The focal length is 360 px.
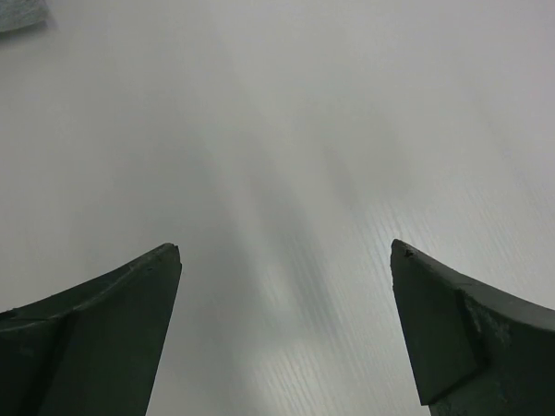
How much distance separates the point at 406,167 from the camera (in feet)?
0.888

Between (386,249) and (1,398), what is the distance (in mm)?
231

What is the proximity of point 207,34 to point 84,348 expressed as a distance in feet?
0.838

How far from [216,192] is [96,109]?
0.104 metres

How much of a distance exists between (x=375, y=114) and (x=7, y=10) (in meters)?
0.261

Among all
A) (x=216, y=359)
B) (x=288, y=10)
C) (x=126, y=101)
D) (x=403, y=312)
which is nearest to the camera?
(x=403, y=312)

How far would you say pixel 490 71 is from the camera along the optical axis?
0.974 ft

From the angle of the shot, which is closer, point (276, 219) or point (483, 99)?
point (276, 219)

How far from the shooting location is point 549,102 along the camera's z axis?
0.297 m

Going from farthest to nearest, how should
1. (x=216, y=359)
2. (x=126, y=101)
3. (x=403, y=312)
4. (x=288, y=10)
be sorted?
(x=288, y=10) > (x=126, y=101) > (x=216, y=359) > (x=403, y=312)

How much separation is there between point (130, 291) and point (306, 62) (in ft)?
0.764

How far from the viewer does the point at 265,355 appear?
0.233 metres

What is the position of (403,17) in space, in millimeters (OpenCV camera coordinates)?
(106, -160, 298)

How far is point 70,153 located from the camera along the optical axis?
0.245 meters

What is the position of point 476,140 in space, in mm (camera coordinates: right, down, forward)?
(158, -53, 282)

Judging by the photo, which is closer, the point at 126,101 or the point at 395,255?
the point at 395,255

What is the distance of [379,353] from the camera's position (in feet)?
0.792

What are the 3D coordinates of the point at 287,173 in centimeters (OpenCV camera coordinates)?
(0.7, -2.5, 25.9)

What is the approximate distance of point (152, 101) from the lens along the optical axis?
0.851ft

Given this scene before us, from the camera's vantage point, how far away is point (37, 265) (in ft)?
0.751

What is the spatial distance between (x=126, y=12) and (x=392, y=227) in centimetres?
25.6

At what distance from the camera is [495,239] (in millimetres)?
267

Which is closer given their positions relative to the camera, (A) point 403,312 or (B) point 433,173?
(A) point 403,312
